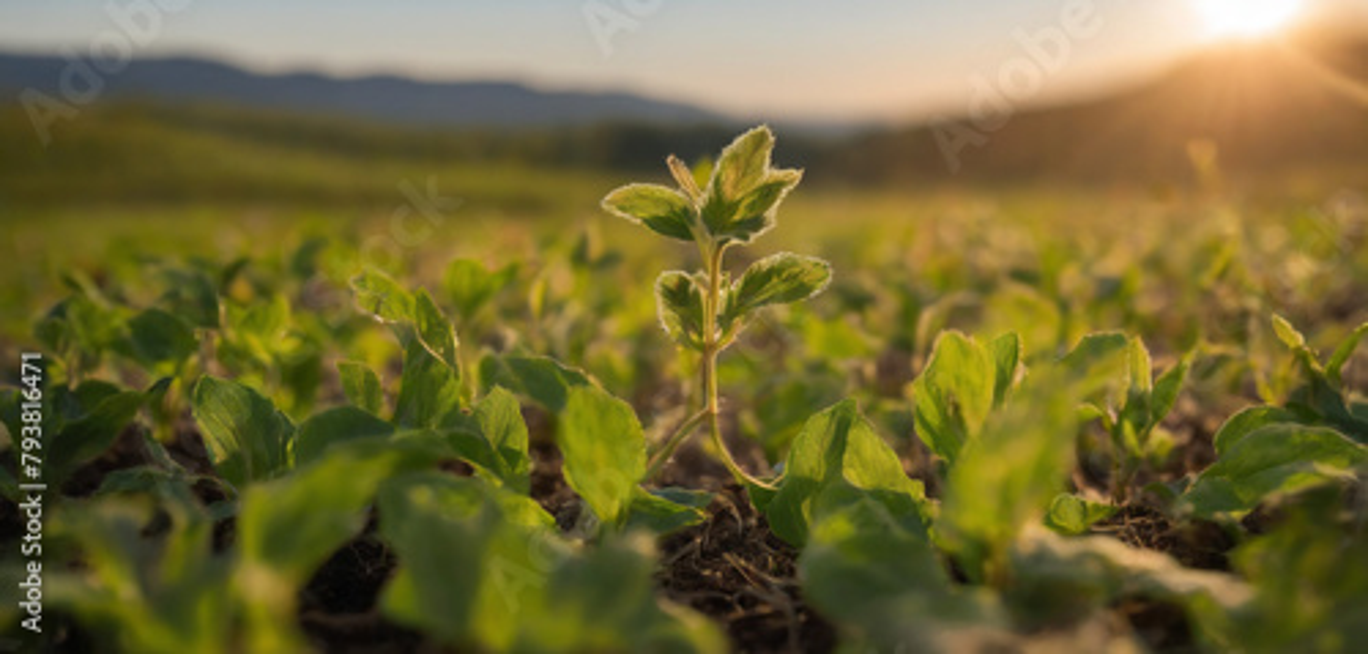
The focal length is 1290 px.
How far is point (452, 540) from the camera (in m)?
0.366
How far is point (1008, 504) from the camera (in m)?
0.379
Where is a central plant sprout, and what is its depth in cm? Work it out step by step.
Position in the image: (712, 288)
Opposite edges: (734, 140), (737, 480)
Size in the image = sqrt((737 - 734)^2 + (480 - 140)^2) = 340 px
Physical size: about 13.3 cm
Distance from the camera = focal length * physical size / size in the image = 1290 * 13.3 / 340 = 50.5 cm
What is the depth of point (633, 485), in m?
0.486
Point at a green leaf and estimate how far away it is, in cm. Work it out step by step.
Position in the image: (1106, 581)
Opposite edges: (1013, 573), (1248, 589)
Size in the image = sqrt((1248 - 1013)^2 + (589 - 573)^2) = 236 px
Physical size: about 7.4 cm
Distance from the camera = focal length * physical size / size in the image = 1290 * 7.4 / 236 = 40.4 cm
